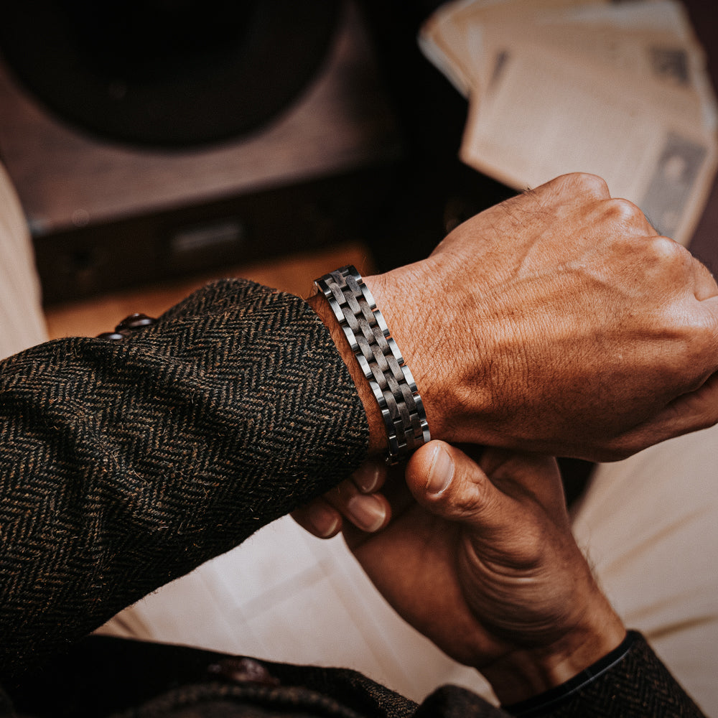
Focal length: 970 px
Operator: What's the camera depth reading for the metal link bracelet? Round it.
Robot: Somewhere near 31 cm.
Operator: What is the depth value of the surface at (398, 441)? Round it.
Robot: Roughly 31 cm from the viewpoint.
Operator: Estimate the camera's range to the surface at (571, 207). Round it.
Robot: 34 cm or so.
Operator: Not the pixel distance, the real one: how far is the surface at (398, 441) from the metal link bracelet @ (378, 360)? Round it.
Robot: About 3 cm apart.
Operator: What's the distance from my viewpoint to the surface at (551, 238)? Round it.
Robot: That's 34 cm.
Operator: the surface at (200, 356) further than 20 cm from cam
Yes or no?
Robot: Yes
